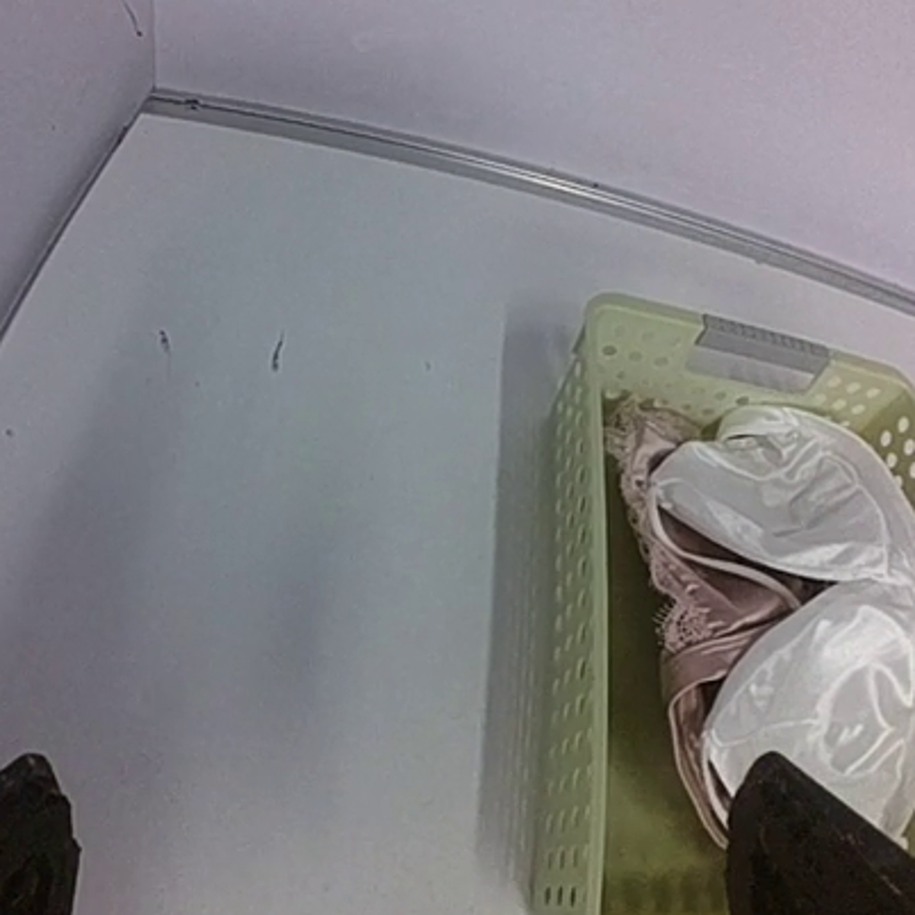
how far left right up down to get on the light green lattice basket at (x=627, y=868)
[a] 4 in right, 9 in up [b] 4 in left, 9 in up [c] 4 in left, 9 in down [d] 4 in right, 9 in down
[d] 4 in right, 9 in down
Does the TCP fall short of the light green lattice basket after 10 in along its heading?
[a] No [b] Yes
[a] No
